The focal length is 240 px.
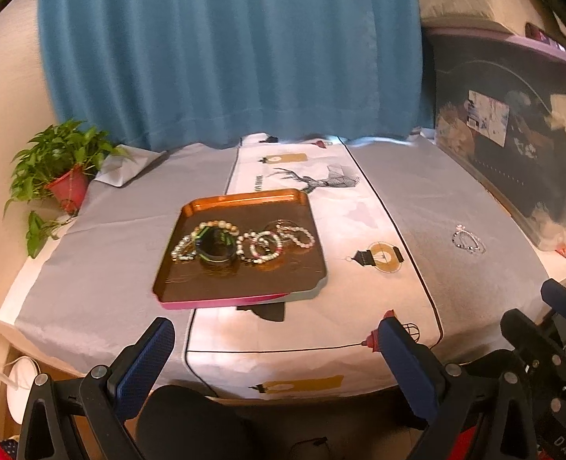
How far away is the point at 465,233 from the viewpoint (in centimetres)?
37.1

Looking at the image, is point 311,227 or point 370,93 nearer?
point 311,227

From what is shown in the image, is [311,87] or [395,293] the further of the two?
[311,87]

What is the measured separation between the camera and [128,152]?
0.614 m

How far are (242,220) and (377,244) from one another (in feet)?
0.799

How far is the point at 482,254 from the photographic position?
327mm

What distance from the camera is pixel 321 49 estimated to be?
0.538m

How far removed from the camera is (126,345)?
25.7 centimetres

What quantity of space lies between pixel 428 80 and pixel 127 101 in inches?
39.68

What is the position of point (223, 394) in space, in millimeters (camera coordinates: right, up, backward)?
(-85, -236, -283)

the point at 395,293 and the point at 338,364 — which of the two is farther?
the point at 395,293

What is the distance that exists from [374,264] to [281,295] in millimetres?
149

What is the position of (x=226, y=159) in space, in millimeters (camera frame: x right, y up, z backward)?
(-166, 210, -684)

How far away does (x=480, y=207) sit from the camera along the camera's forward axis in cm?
42.5

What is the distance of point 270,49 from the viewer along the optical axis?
529 millimetres

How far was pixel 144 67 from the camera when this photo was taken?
51.9 centimetres

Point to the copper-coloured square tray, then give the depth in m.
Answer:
(183,284), 0.338 m

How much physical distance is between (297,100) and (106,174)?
24.62 inches
